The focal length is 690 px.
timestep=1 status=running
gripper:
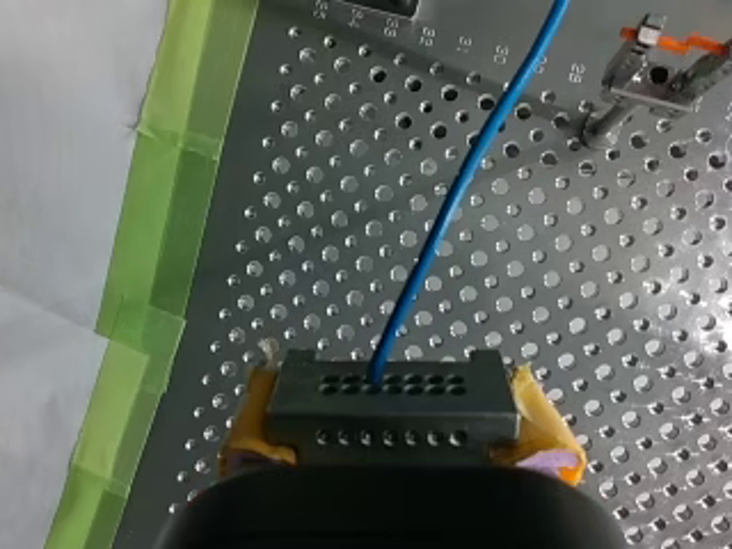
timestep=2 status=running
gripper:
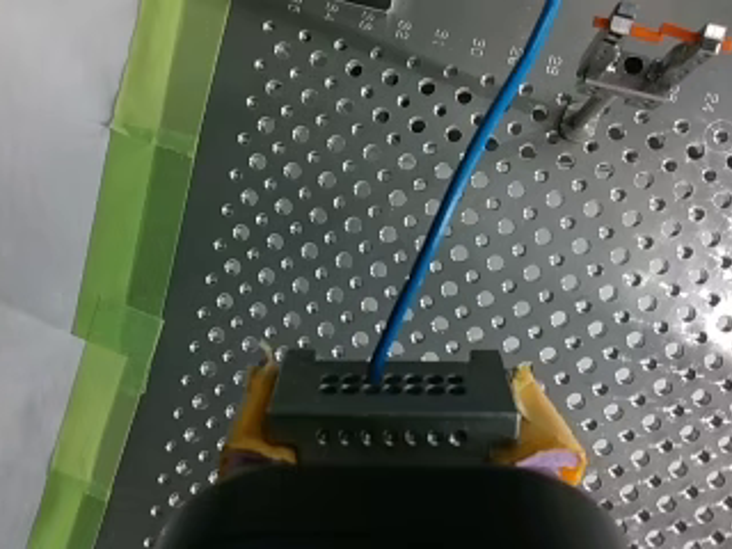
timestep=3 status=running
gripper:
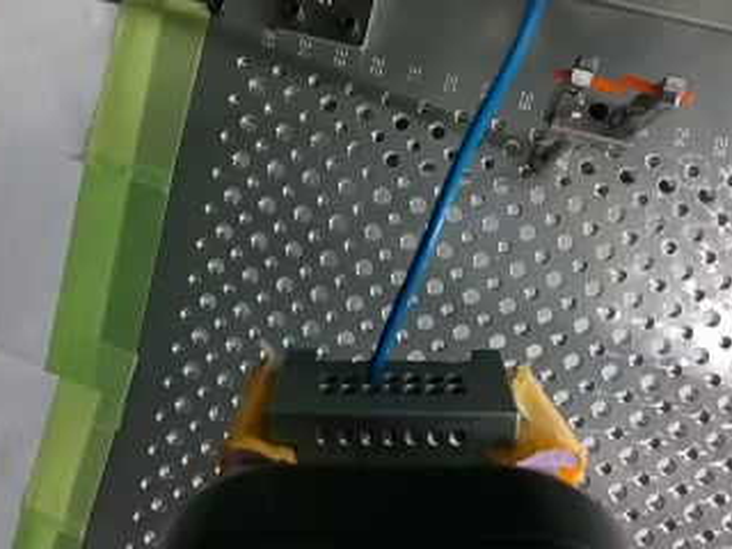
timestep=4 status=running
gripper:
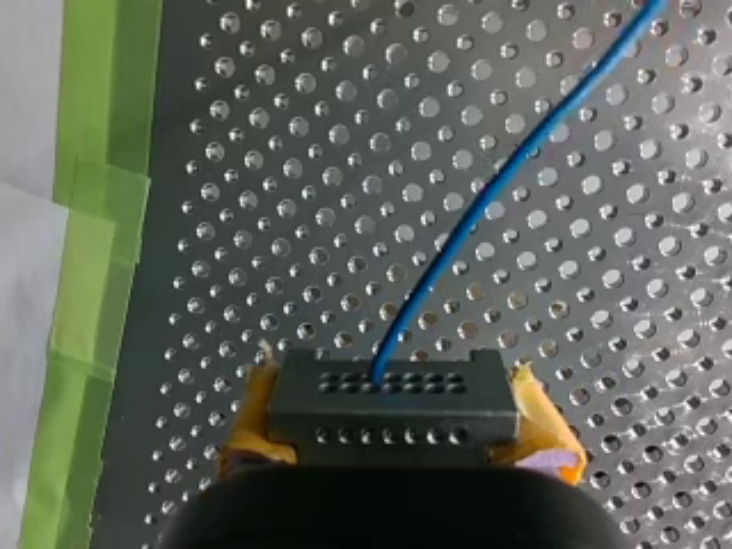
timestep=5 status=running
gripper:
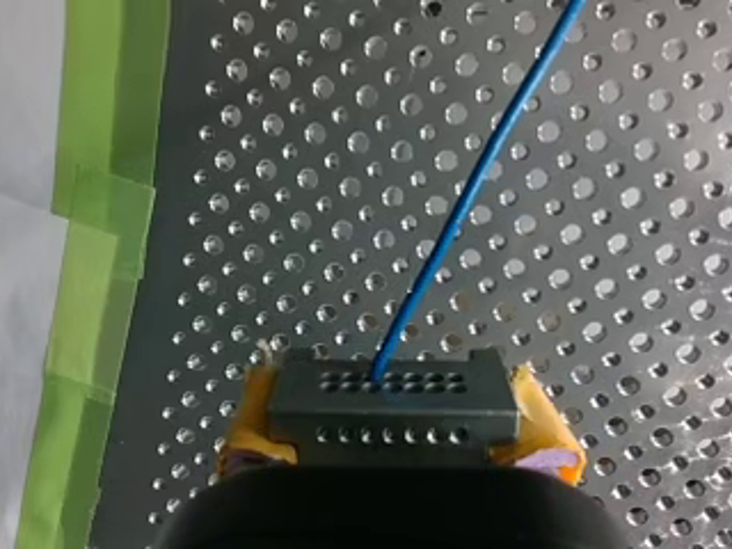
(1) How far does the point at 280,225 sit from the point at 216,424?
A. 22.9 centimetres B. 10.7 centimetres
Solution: B.
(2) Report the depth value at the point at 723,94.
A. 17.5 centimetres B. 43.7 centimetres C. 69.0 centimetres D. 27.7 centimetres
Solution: D.
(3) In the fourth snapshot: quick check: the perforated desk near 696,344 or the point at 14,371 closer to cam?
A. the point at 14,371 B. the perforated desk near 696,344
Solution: B.
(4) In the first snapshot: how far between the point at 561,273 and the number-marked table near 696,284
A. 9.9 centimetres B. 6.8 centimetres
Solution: B.
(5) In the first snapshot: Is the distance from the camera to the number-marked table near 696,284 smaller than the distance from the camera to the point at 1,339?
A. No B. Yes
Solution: B.
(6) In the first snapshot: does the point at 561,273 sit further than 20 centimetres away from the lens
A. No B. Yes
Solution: B.
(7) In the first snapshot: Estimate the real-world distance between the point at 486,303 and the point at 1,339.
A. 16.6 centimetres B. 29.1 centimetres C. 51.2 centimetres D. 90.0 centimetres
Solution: B.
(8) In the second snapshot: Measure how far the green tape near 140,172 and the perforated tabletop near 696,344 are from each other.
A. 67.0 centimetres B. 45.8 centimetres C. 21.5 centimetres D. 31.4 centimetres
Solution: D.
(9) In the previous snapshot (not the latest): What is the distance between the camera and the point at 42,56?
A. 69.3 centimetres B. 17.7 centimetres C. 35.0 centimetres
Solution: C.
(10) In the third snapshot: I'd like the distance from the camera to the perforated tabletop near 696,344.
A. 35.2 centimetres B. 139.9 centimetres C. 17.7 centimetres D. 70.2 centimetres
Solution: A.
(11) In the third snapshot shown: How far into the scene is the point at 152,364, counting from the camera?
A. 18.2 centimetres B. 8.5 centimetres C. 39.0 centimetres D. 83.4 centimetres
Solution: C.
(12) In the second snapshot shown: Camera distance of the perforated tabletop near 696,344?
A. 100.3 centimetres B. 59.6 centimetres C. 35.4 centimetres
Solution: C.
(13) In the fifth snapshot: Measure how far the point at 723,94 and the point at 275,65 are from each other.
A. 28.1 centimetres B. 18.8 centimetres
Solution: B.
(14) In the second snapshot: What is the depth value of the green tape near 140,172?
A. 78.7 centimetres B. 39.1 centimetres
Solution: B.
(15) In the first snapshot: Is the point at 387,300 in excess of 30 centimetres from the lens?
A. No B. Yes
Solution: B.
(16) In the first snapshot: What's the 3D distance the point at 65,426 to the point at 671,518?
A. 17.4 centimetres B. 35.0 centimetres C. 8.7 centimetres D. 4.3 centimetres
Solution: B.
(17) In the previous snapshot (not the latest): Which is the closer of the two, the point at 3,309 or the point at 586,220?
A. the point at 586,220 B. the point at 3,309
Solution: A.
